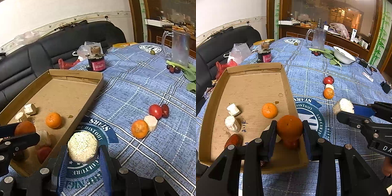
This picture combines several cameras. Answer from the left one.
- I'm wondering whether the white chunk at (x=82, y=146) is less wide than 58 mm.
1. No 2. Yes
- 2
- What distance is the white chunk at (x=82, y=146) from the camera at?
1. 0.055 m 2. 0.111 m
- 2
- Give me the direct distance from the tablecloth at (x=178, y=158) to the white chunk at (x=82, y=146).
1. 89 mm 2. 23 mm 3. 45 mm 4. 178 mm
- 4
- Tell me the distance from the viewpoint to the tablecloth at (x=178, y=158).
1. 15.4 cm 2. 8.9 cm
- 1
